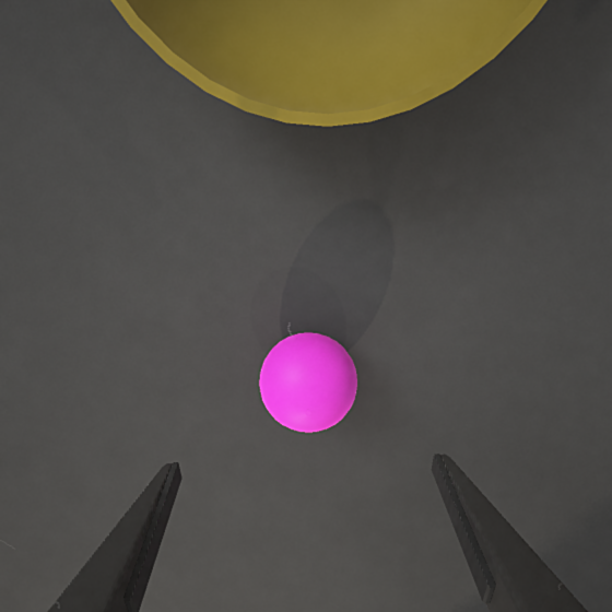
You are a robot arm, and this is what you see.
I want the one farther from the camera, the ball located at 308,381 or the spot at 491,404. the spot at 491,404
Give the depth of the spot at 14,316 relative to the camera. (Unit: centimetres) approximately 17.0 centimetres
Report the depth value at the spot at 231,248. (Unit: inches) approximately 6.1 inches
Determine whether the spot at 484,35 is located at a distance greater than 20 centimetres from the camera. nope
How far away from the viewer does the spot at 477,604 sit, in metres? approximately 0.251 metres
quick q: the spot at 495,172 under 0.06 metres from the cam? nope
